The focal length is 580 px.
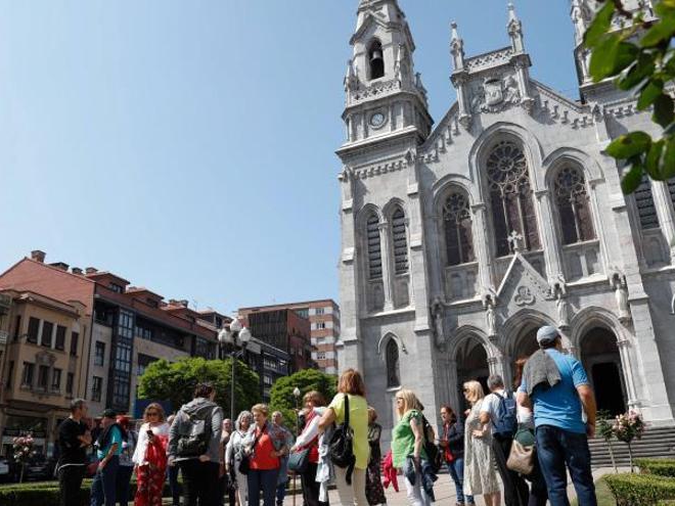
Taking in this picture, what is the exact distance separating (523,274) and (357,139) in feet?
38.2

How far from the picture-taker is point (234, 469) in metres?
11.7

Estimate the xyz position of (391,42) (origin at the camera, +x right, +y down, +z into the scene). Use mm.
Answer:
(3018, -11787, 32630)

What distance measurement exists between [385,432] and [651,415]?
11075 millimetres

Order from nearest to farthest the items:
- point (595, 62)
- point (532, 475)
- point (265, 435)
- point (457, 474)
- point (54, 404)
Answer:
point (595, 62)
point (532, 475)
point (265, 435)
point (457, 474)
point (54, 404)

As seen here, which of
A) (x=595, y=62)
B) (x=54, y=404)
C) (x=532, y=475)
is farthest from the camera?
(x=54, y=404)

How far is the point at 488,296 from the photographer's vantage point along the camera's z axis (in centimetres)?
2582

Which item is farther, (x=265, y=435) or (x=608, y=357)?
(x=608, y=357)

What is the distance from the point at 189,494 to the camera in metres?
7.85

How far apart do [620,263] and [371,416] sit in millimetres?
19053

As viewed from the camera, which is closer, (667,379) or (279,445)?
(279,445)

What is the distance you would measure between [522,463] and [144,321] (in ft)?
148

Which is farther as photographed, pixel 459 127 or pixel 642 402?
pixel 459 127

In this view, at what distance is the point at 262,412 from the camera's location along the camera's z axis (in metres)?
9.47

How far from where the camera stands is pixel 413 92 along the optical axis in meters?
31.0

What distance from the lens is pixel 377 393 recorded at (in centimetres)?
2701

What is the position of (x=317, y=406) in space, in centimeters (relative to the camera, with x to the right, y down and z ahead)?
(-29, 227, 867)

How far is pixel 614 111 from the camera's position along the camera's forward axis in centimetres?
2574

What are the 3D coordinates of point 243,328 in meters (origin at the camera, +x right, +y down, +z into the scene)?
(-2.86, 2.32, 17.96)

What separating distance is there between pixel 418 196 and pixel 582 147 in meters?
7.74

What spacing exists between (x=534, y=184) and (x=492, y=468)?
20.3 metres

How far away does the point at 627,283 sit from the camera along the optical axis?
76.5ft

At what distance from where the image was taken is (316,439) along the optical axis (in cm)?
768
